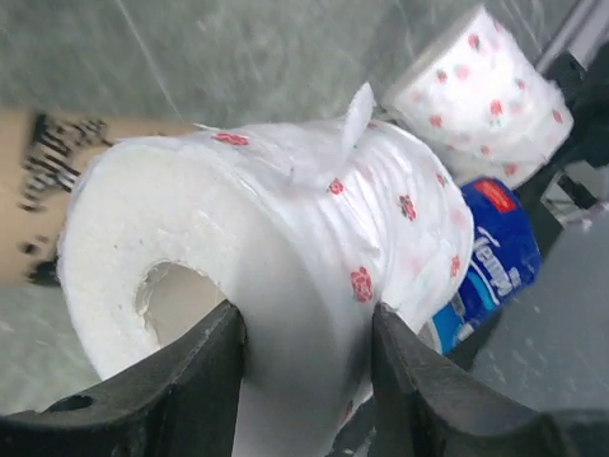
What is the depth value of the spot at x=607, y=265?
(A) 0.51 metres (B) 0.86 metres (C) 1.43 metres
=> A
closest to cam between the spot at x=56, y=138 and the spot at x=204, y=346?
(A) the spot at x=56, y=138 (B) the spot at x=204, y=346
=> B
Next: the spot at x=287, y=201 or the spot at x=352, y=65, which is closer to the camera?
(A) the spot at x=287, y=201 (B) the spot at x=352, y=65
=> A
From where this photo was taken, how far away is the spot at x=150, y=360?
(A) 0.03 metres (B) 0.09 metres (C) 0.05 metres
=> B
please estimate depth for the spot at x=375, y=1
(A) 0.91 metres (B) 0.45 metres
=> B
